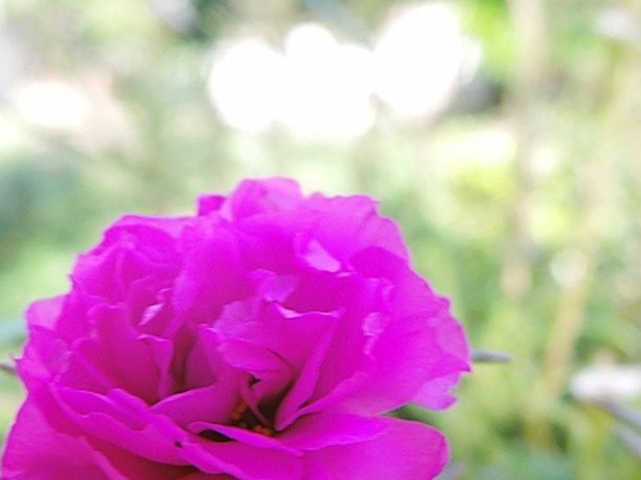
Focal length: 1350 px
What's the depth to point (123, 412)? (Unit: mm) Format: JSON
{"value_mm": 108}
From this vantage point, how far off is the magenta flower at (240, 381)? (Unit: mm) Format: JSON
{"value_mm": 113}
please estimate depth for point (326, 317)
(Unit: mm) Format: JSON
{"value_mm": 111}
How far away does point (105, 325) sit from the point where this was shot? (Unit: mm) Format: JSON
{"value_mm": 113}
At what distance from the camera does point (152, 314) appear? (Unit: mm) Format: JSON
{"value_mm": 113}
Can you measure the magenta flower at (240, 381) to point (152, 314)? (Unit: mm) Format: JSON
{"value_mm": 9}
